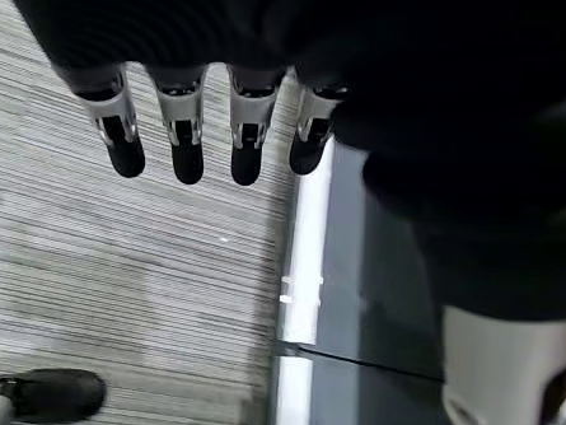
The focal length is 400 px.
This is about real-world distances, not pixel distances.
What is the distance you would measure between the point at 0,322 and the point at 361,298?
491 millimetres

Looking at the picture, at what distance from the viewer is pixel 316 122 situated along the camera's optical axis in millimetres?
152

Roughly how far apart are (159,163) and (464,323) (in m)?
0.64

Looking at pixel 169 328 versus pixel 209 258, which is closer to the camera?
pixel 169 328

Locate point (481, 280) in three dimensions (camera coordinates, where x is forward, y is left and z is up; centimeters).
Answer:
(7.4, -3.5, -1.2)

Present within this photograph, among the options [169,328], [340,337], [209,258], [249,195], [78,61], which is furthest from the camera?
[249,195]

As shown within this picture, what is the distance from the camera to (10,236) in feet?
1.73

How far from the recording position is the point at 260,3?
6.6cm

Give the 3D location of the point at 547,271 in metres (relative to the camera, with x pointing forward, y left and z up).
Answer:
(0.067, -0.041, -0.010)

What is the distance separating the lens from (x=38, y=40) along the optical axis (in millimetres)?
87

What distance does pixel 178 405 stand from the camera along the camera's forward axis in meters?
0.54

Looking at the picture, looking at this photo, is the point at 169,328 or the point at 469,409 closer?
the point at 469,409

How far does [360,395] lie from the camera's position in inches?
19.59

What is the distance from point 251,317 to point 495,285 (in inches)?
23.23

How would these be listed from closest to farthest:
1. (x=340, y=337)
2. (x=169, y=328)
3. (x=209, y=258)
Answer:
(x=340, y=337) → (x=169, y=328) → (x=209, y=258)

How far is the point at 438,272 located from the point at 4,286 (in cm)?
59.4

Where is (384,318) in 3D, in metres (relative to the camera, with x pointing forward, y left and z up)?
(0.552, -0.140, -0.148)

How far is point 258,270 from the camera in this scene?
0.67m

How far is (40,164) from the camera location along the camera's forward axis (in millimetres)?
582

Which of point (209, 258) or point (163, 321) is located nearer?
point (163, 321)

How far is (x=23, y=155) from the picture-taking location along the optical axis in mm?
577

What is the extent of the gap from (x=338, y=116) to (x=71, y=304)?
1.860ft

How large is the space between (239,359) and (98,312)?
22.7cm
